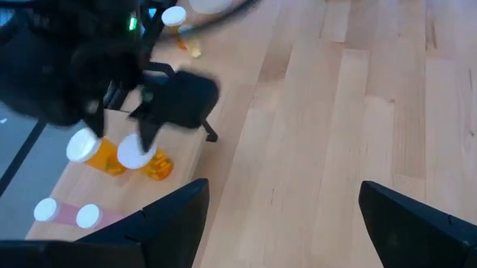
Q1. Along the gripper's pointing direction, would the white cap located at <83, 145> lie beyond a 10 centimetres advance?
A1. yes

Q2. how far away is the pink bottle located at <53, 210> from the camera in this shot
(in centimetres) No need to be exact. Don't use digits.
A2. thirty centimetres

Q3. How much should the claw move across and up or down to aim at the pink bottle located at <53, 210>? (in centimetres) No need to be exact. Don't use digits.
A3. left twenty-five centimetres / down twelve centimetres

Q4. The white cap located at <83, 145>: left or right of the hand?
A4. left

